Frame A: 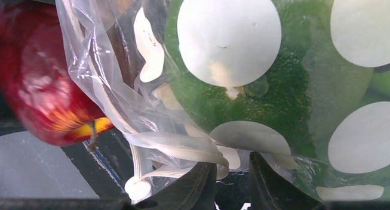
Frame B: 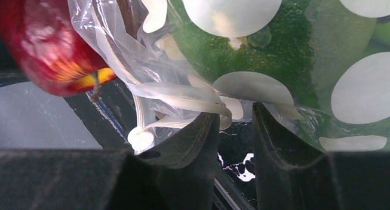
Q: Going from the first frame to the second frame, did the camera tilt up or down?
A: Down
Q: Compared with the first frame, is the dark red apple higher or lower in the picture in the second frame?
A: Higher
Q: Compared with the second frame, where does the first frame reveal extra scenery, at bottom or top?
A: Top
